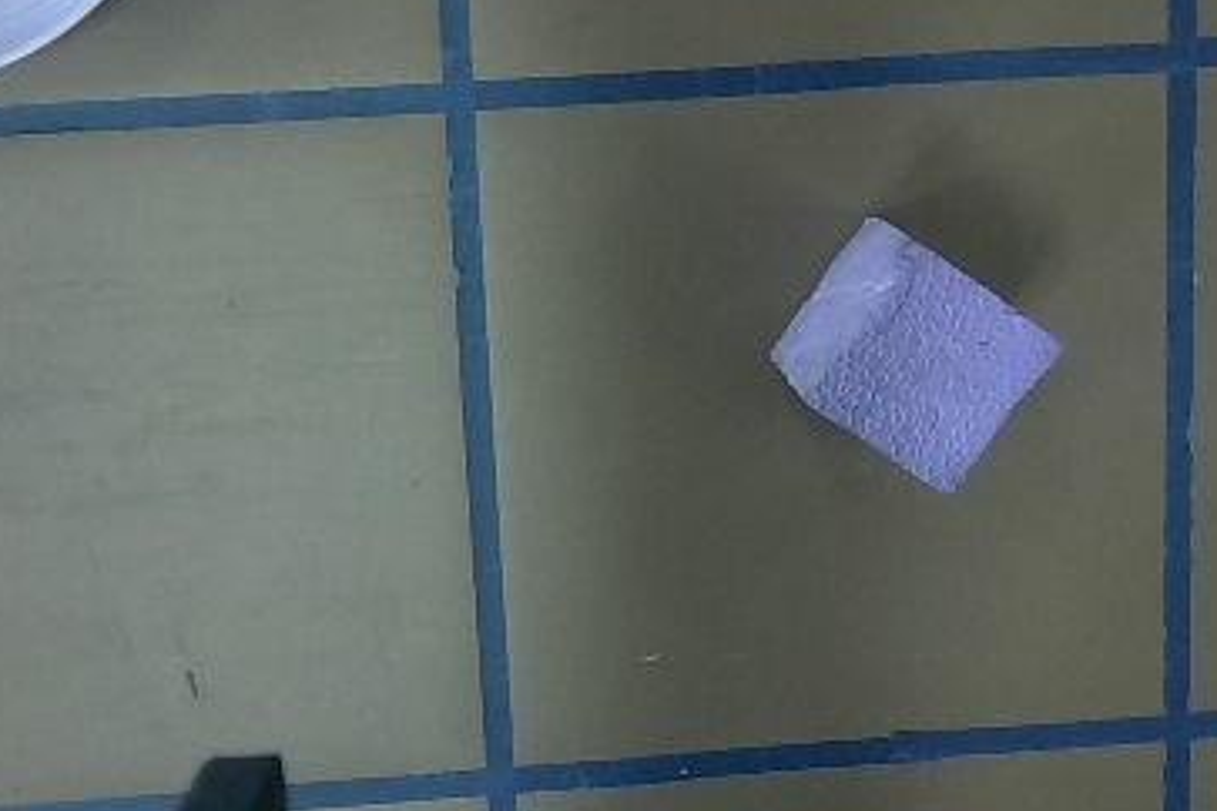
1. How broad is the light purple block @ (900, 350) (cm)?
I'd say 7.3 cm.
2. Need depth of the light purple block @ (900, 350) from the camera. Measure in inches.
18.2 in from the camera.
